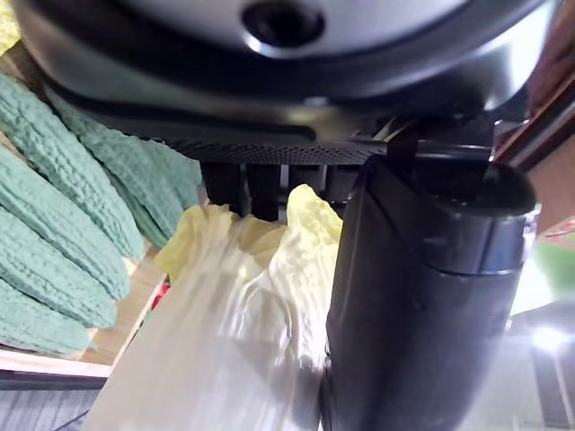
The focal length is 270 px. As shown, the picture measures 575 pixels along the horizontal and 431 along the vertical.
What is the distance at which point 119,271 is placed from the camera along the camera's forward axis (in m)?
0.424

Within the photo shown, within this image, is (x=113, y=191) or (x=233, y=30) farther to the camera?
(x=113, y=191)

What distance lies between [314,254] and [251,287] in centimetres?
2.9

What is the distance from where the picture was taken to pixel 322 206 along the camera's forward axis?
0.124 meters

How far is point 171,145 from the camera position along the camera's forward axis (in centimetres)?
7.4

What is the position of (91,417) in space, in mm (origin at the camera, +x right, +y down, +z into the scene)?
(-60, 54, 77)

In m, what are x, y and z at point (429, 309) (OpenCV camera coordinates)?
(0.023, 0.014, 0.048)

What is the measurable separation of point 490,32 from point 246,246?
0.289 feet

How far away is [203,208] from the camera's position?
122mm

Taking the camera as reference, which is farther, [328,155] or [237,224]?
[237,224]

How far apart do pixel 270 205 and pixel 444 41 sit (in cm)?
9.3

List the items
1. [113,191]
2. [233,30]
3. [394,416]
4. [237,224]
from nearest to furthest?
[233,30] → [394,416] → [237,224] → [113,191]

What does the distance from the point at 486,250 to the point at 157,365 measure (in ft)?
0.291

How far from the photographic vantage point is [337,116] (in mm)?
49

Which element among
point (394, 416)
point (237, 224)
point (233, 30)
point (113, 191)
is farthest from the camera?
point (113, 191)

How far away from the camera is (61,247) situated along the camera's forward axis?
30.4cm

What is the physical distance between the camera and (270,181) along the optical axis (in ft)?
0.384

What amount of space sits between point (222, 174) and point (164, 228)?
42.2 cm

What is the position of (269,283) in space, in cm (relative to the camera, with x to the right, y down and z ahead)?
(-1.0, 1.8, 9.1)

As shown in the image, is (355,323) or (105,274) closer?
(355,323)

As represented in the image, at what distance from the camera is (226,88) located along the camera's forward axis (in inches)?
1.77

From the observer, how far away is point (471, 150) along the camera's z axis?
1.86 inches

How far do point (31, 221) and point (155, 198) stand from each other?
0.157 m
